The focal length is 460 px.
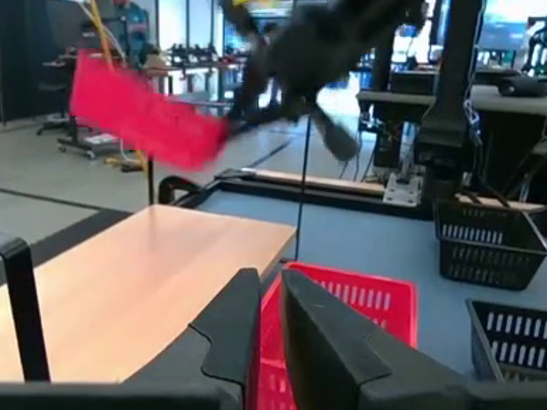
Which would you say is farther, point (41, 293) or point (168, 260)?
point (168, 260)

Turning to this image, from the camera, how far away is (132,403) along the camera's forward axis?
3.3 cm

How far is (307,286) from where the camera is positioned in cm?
9.6

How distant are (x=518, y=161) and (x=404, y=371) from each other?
1.16 metres

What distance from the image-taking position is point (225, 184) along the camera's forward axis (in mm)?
838

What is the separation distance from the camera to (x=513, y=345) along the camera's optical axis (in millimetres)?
403

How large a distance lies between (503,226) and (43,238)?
256.1cm

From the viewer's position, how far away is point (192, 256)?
1.482ft

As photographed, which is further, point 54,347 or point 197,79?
point 197,79

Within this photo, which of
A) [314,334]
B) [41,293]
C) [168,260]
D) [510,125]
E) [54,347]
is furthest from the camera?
[510,125]

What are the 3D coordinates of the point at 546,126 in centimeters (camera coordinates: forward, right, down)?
(108.7, 60.6, -17.5)

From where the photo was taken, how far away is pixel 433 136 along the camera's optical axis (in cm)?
70.2

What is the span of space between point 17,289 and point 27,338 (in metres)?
0.02

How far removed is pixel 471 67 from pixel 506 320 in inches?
15.06

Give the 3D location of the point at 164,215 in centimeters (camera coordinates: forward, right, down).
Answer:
(55.8, -13.6, 1.3)

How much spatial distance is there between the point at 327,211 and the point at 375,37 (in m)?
0.41

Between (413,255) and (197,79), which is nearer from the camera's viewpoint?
(413,255)

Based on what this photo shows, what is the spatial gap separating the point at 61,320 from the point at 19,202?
322.7cm

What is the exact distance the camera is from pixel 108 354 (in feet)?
0.97

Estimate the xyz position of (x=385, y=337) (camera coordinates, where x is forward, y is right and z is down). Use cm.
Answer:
(7.2, 1.7, 2.0)

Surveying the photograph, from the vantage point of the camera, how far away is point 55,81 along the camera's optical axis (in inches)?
187.17

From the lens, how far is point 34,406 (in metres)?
0.03

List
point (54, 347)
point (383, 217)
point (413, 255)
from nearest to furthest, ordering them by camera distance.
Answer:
point (54, 347) < point (413, 255) < point (383, 217)
